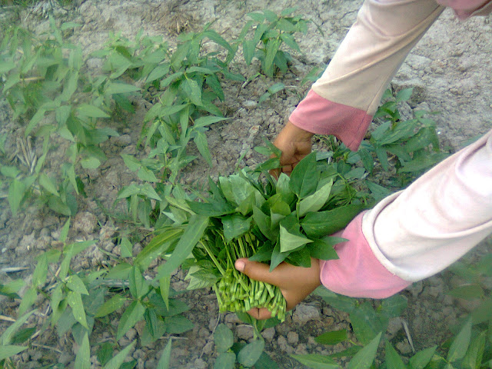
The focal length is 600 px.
- What is the distance between the camera and the cuff of sleeve at (358, 267)? Give it in cm. Just the number.
= 85.5
- Which of these is closer to the viewer: the bundle of green leafy plant or the leafy plant in field at (396, 144)?
= bundle of green leafy plant
- Need depth of the green leaf at (330, 220) from the camera. Give it in cm. Just the number.
= 89.4
- I want the one farther from the camera, the surface at (195, 310) or the surface at (250, 73).
= surface at (250, 73)
- please estimate depth for the green leafy plant near hand at (272, 39)
Give it in cm. Just the number.
= 133.6
- How far would I have to move to get from the cuff of sleeve at (358, 267) to the leafy plant in field at (396, 144) in a straight line? Give it in cm. Just the number.
= 40.6
- please estimate depth for the surface at (118, 118)
Give it in cm. Just the number.
= 136.3
